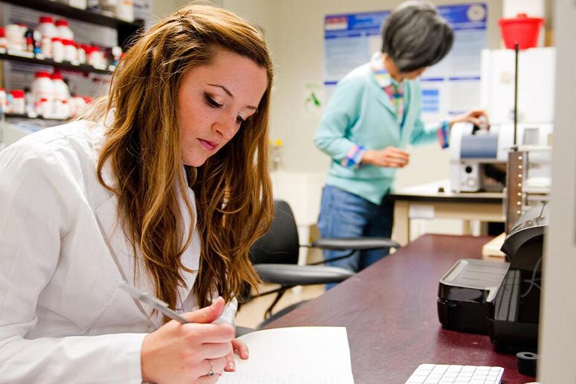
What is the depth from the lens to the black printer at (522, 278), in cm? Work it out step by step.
Edges: (532, 207), (520, 351)
True size parallel to the image plane ≈ 24.3 cm
Size in pixels = √((532 − 520)² + (351 − 207)²) = 144 px
Focal length ≈ 600 px
Distance from the camera = focal length × true size / size in pixels = 600 × 24.3 / 144 = 101.2 cm
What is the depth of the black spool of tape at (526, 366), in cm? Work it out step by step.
Edges: (527, 352), (527, 376)
True size parallel to the image plane ≈ 3.7 cm
Size in pixels = 376 − 352 = 24 px
Distance from the camera = focal length × true size / size in pixels = 600 × 3.7 / 24 = 92.5 cm
